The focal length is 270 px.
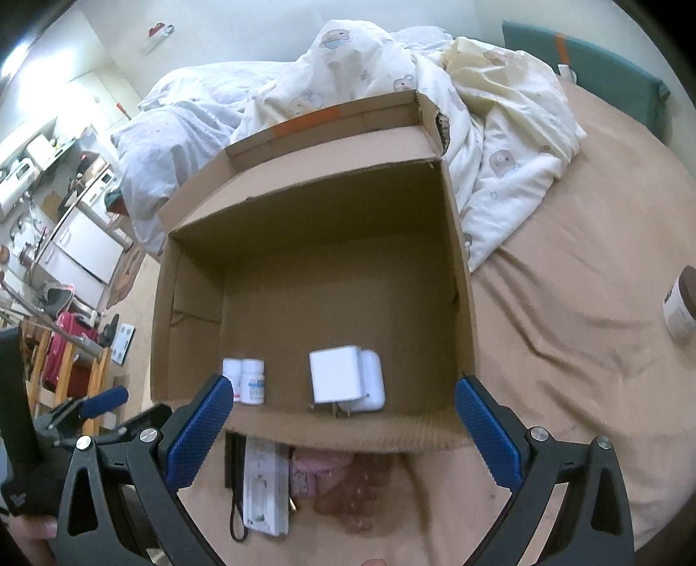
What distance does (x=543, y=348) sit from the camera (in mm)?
199

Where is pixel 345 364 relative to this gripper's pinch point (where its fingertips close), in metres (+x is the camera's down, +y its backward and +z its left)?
(0.013, -0.080, 0.002)

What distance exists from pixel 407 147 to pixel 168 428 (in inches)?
9.38

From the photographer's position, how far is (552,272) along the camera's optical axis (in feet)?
0.73

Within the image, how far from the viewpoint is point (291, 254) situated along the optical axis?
304mm

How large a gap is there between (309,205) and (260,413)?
0.624ft

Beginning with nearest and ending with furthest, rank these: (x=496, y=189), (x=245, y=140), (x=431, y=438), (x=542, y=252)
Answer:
(x=431, y=438)
(x=542, y=252)
(x=496, y=189)
(x=245, y=140)

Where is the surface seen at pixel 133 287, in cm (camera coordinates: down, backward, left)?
(-10.8, -157.5, 162.5)

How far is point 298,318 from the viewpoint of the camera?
0.929 ft

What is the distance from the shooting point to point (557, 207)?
0.835ft

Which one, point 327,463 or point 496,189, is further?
point 496,189

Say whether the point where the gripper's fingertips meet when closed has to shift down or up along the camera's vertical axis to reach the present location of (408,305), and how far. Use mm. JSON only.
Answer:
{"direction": "up", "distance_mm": 33}

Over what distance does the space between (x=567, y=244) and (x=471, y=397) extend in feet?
0.89

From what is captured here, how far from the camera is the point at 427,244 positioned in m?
0.26

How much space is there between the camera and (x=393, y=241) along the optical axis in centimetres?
26.8

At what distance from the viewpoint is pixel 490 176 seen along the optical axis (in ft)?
0.91

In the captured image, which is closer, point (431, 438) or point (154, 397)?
point (431, 438)

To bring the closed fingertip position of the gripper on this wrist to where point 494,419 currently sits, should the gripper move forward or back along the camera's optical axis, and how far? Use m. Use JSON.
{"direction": "back", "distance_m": 0.056}

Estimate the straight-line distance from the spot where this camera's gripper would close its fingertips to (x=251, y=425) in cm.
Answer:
10.6

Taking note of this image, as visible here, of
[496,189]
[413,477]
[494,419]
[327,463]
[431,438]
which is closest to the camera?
[494,419]

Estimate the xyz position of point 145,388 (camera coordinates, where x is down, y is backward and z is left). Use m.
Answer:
(0.149, -0.349, 0.345)

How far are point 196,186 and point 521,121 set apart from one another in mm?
459

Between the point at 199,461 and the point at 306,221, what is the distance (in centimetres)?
21.9

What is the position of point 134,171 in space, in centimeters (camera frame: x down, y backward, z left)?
(-26.4, -36.8, 43.0)

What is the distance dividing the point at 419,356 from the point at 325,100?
379mm

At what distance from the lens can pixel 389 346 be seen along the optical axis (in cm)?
24.4

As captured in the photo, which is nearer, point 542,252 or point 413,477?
point 413,477
